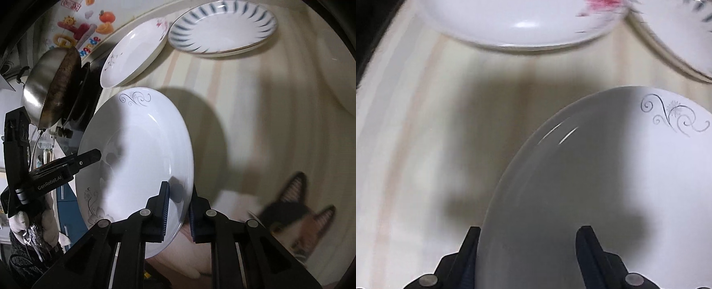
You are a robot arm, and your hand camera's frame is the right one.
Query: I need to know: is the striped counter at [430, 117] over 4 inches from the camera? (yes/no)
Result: yes
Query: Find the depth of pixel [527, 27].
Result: around 220 millimetres
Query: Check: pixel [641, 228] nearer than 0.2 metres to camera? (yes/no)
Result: yes
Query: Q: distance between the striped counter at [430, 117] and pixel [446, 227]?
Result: around 86 millimetres
